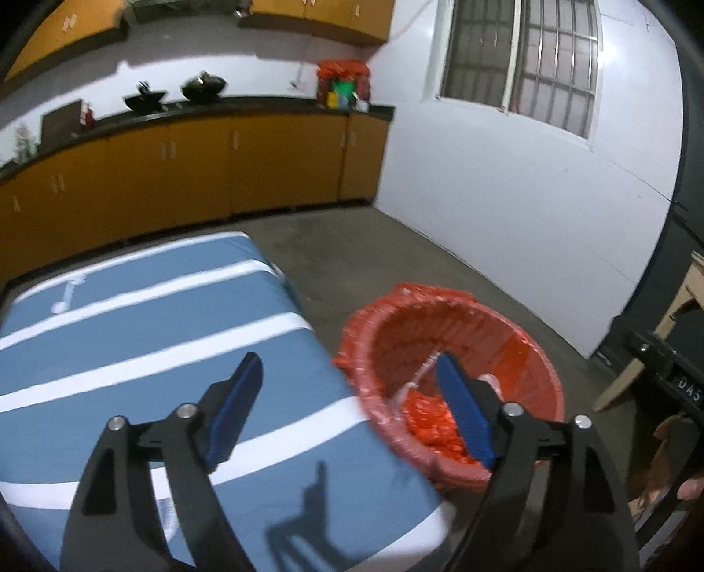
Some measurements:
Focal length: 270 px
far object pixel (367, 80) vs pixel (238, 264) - Pixel (367, 80).
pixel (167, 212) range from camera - 1.32 meters.
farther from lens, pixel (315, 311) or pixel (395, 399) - Pixel (315, 311).
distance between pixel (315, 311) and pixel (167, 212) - 1.13 meters.
